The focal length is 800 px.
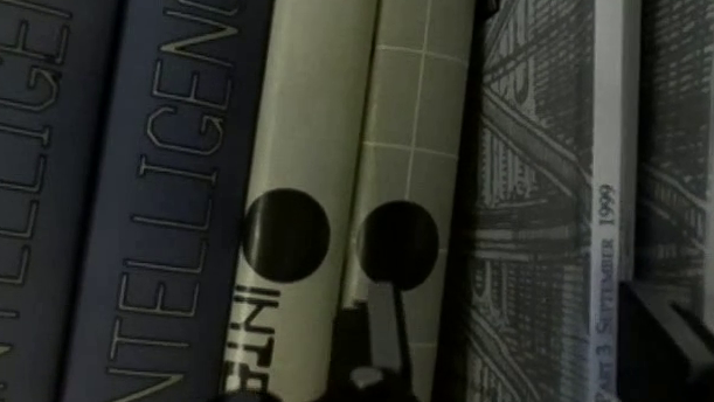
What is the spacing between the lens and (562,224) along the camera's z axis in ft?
0.585

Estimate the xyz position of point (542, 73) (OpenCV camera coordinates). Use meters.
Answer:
(0.044, -0.030, 0.192)

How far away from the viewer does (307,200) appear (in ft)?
0.664

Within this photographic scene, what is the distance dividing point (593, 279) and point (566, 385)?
1.02 inches

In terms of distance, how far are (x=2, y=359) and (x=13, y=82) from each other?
0.062 meters

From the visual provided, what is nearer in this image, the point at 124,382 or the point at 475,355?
the point at 124,382

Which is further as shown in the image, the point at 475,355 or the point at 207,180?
the point at 475,355

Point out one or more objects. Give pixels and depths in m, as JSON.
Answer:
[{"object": "small book", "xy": [555, 157], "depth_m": 0.185}]

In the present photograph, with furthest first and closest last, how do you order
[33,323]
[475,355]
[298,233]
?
[475,355] → [298,233] → [33,323]

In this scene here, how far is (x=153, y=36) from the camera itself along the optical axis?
19.0cm

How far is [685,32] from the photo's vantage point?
17.6cm

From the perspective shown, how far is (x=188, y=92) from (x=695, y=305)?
0.124m

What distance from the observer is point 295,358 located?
0.199 meters

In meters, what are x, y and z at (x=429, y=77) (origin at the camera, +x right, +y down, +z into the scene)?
(0.019, -0.032, 0.212)

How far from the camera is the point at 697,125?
6.74 inches

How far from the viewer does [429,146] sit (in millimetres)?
212

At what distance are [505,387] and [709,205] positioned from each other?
0.070 m

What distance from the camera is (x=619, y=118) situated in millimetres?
165
